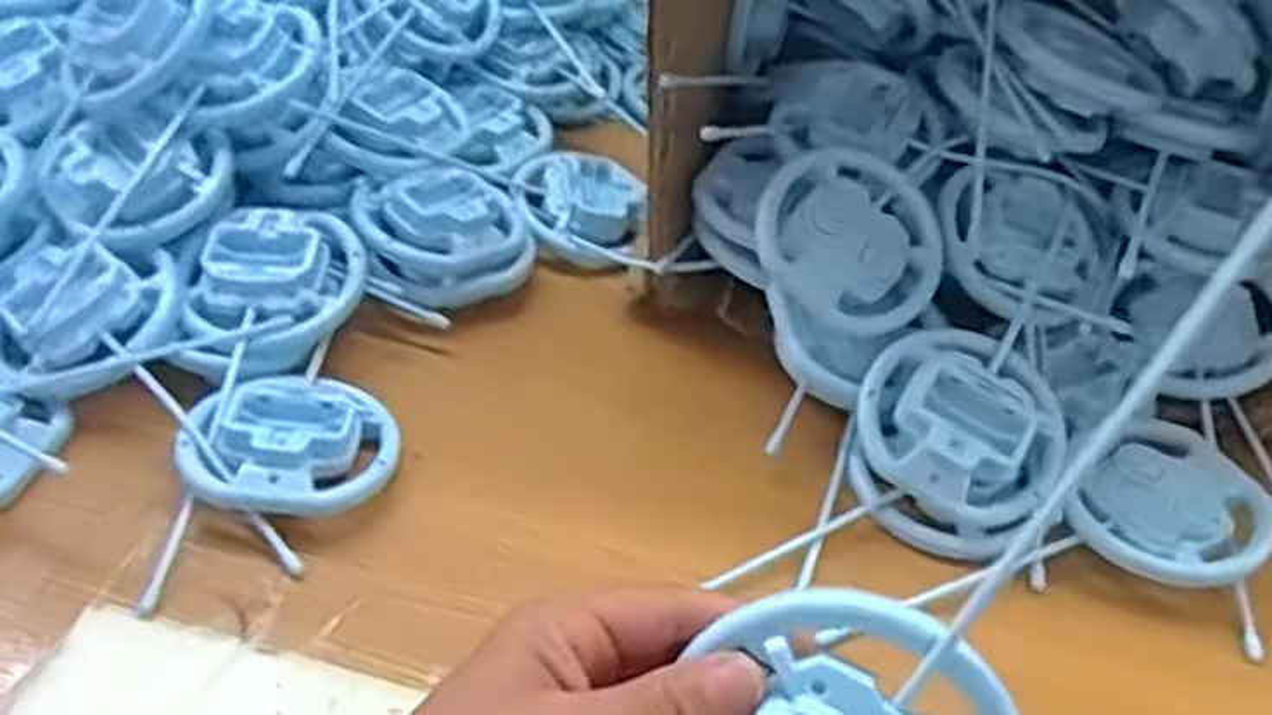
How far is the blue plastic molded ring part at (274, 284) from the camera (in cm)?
59.6
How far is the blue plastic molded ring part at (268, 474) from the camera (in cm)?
53.7
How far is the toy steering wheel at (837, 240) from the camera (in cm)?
58.1
